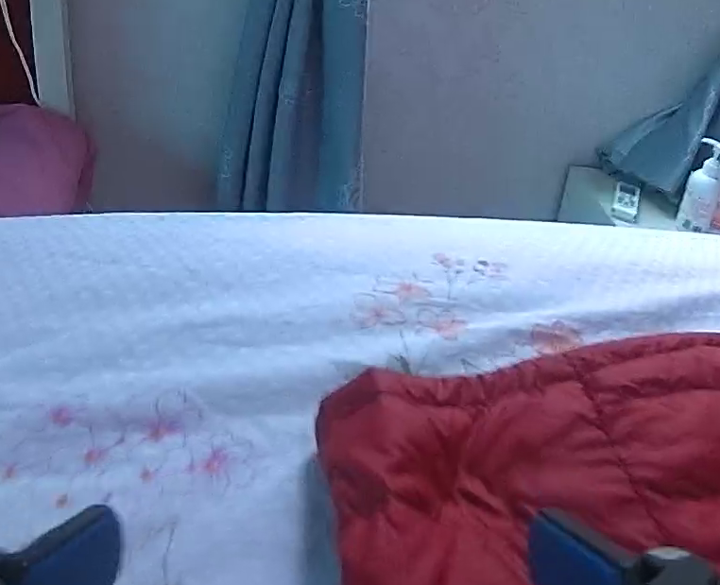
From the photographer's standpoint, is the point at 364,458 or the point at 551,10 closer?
the point at 364,458

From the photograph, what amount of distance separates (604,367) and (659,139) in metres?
1.074

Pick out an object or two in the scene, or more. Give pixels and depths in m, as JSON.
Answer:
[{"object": "pump bottle", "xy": [701, 184], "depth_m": 1.063}]

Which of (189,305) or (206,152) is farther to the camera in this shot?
(206,152)

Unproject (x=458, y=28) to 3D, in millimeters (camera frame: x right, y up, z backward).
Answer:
(162, 431, -1093)

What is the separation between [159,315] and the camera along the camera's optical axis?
0.961ft

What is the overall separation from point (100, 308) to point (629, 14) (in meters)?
1.111

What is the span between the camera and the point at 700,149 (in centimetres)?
110.3

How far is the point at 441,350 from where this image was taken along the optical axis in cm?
29.3

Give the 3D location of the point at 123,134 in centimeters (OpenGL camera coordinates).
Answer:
(-38.6, 26.5, -110.4)

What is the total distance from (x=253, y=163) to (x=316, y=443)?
2.811 feet

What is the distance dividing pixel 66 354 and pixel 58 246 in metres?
0.090

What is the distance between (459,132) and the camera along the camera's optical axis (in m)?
1.196

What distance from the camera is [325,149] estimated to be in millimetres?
1025

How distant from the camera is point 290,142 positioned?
39.44 inches

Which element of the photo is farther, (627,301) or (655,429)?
(627,301)

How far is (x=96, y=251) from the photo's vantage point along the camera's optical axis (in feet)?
1.084

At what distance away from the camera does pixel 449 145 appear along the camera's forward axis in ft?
3.960
